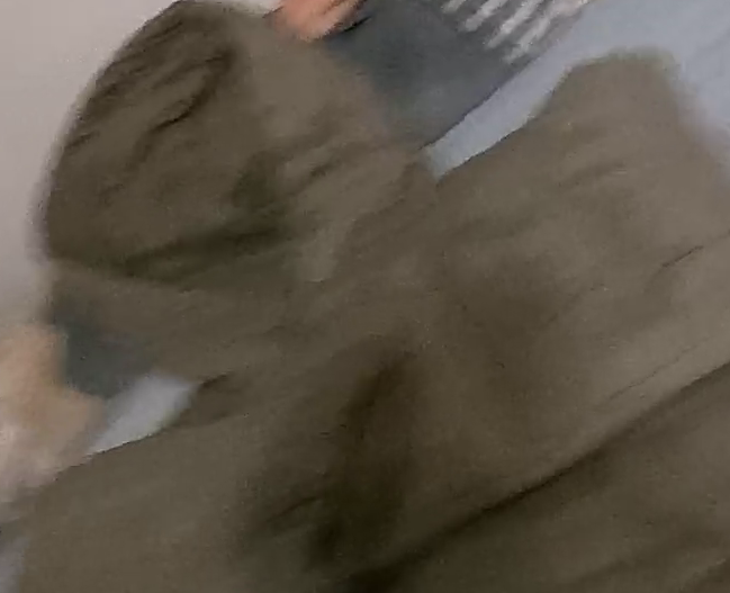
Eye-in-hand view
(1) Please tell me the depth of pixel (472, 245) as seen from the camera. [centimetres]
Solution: Roughly 33.3 cm.
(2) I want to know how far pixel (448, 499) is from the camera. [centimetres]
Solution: 25.2 cm, roughly.
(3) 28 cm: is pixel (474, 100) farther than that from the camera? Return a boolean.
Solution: true
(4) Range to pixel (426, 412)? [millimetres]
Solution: Roughly 285 mm from the viewpoint.
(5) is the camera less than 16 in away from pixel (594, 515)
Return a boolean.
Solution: true
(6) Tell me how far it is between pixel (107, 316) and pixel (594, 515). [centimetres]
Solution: Roughly 41.4 cm in a straight line.
